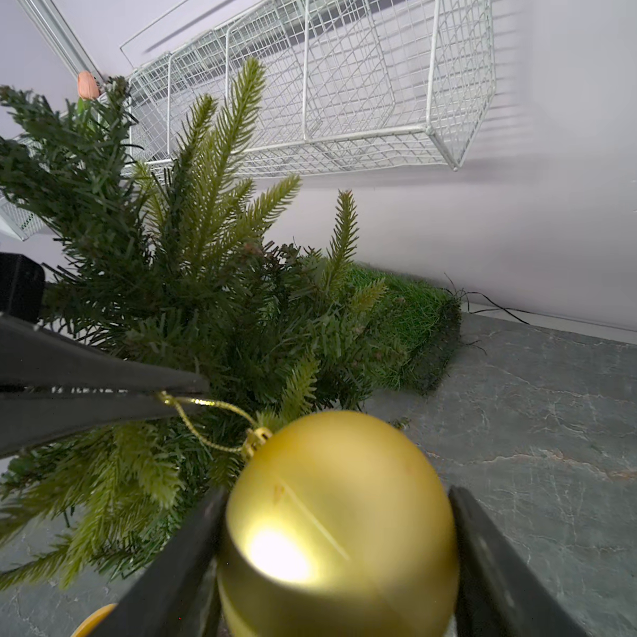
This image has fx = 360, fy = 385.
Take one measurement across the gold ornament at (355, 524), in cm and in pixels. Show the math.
Physical span ≈ 5.0 cm
Edges: (225, 524), (454, 524)
Apparent span = 454 - 225 = 229 px
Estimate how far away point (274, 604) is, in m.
0.067
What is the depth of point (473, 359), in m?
0.460
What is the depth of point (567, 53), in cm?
28.5
